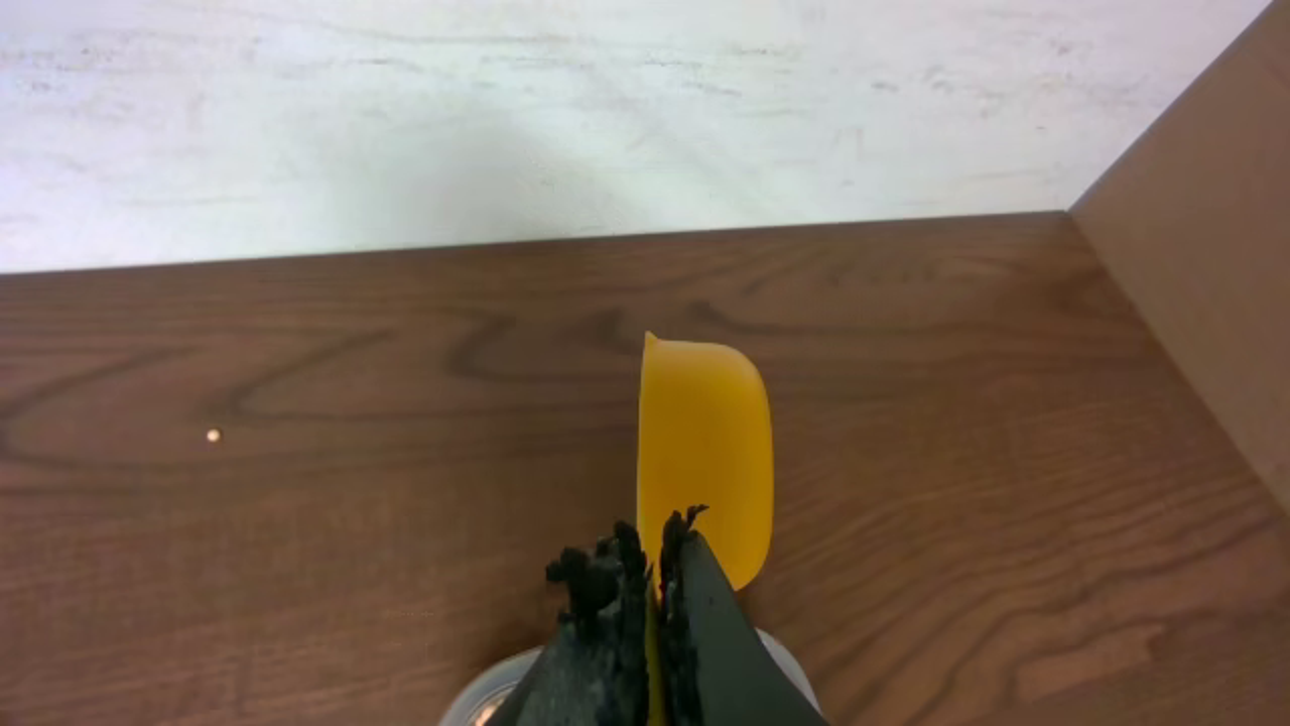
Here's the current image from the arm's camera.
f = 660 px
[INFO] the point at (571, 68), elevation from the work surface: 14 cm
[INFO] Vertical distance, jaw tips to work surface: 27 cm
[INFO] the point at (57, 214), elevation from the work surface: 5 cm
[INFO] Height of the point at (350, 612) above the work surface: 0 cm
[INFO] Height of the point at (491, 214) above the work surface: 3 cm
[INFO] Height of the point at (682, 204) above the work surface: 3 cm
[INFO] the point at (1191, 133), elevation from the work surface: 12 cm
